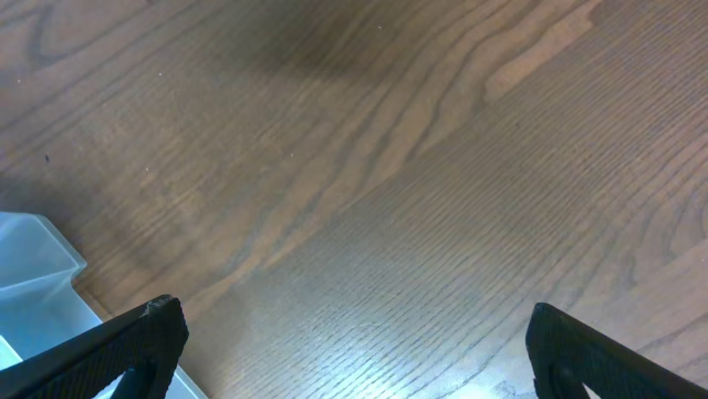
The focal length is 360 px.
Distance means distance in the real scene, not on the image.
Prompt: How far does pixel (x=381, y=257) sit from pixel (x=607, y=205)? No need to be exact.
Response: Around 0.18 metres.

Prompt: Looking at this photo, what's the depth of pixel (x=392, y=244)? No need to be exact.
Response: Around 0.29 metres.

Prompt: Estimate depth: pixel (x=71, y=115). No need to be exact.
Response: Around 0.30 metres.

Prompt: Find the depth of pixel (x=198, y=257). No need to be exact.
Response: Around 0.29 metres.

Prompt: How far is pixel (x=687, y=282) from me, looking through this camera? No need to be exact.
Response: Around 0.27 metres.

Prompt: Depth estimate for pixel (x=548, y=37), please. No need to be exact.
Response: Around 0.28 metres.

